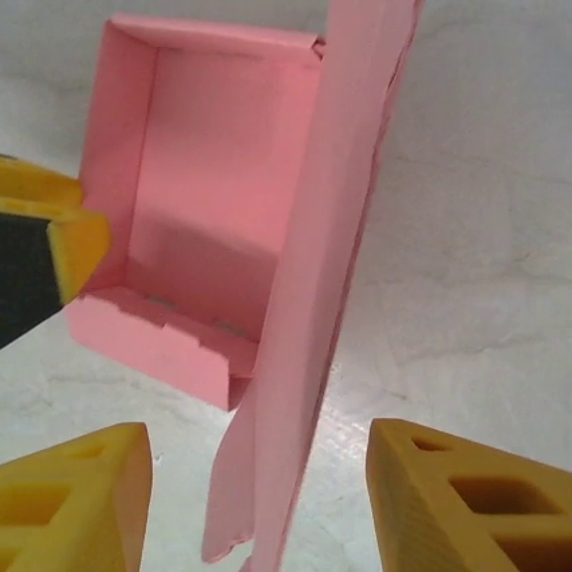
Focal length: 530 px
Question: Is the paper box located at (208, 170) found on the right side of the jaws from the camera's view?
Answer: no

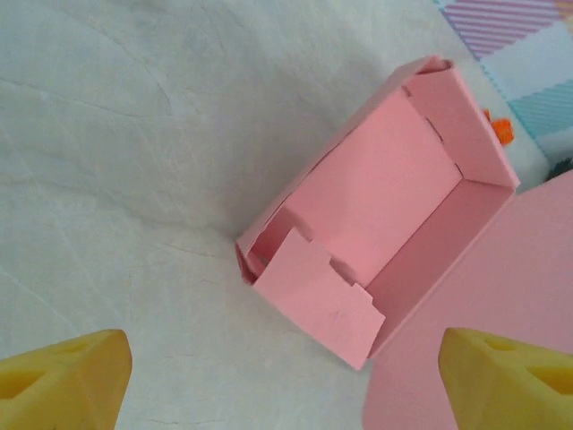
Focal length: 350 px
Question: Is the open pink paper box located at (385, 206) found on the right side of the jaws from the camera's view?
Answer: yes

